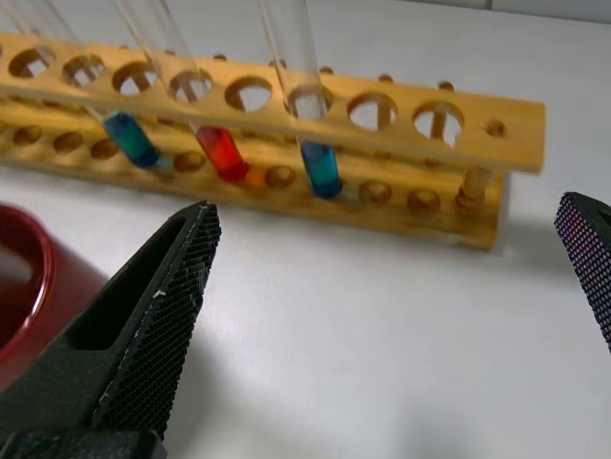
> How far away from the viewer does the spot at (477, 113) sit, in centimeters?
19.5 cm.
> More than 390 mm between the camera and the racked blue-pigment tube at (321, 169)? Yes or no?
No.
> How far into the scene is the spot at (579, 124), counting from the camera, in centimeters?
29.0 cm.
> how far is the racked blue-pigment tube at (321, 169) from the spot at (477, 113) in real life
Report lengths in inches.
3.4 in.
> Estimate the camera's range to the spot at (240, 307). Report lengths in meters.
0.261 m.
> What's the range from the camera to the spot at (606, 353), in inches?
8.7 in.
